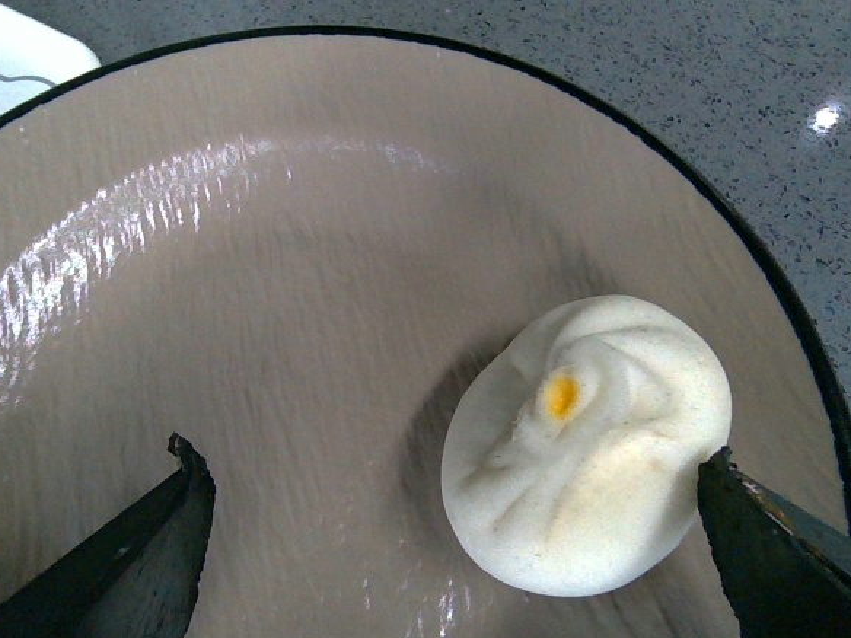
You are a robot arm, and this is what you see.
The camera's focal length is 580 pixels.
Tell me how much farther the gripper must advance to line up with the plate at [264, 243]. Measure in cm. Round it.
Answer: 7
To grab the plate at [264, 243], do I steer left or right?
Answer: left
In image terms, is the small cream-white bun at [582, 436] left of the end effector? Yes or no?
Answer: No
